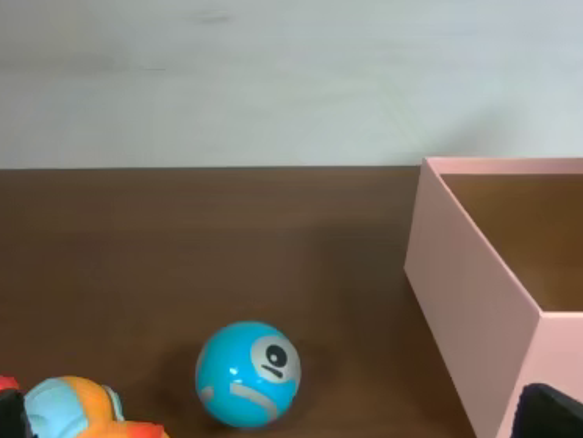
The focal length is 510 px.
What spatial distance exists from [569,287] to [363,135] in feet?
0.949

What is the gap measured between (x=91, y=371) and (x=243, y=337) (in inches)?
4.80

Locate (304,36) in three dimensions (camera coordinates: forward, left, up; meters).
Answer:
(0.555, -0.013, 0.197)

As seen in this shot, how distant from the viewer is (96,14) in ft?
1.730

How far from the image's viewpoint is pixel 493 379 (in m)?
0.263

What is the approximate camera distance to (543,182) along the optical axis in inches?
15.79

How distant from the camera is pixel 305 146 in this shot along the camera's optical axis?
61.6 cm

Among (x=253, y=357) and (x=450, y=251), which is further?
(x=450, y=251)

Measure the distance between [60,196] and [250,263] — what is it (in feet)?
0.805

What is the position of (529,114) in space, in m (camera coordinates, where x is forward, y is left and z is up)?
(0.619, -0.285, 0.125)

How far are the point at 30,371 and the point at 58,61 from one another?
36.2 cm

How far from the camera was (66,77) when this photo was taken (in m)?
0.555

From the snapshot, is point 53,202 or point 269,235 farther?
point 53,202

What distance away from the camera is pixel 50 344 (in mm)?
341

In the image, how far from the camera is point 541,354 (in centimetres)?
23.4

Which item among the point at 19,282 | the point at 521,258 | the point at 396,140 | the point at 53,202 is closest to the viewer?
the point at 19,282

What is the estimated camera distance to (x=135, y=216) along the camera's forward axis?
0.505 meters

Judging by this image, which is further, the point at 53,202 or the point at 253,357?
the point at 53,202

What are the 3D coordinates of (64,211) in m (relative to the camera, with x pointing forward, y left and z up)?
(0.511, 0.231, 0.007)

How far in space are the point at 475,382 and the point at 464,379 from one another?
0.057ft

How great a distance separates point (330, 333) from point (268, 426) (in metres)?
0.092

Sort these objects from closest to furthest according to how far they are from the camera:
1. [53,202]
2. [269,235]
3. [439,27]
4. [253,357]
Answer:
[253,357]
[269,235]
[53,202]
[439,27]

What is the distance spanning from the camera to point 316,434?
0.286m
